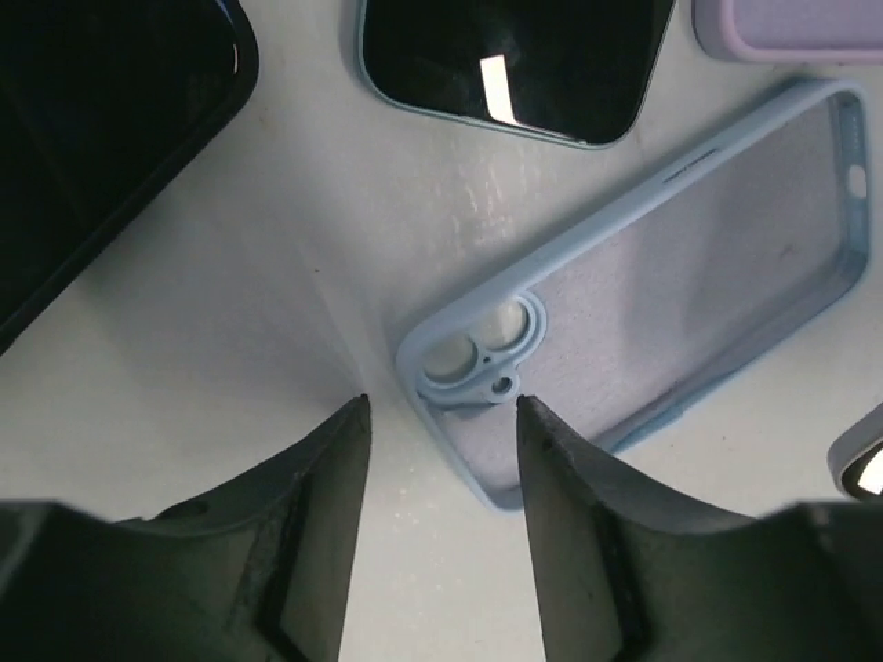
Question: What is the forward (approach-axis) distance from the jaw tips to the light blue phone case near [660, 295]? Answer in a sentence.
Answer: The along-axis distance from the fingertips to the light blue phone case near [660, 295] works out to 1.2in.

Question: need to line the fingers up with the light blue phone case near [660, 295], which way, left or right? Answer in a sentence.
Answer: Compared with the jaws, the light blue phone case near [660, 295] is off to the right.

Question: Exercise: find the lateral displacement from the fingertips to the lilac case near [749, 31]. Answer in a sentence.
Answer: The side-to-side move that centers the gripper on the lilac case near [749, 31] is 3.1in to the right.

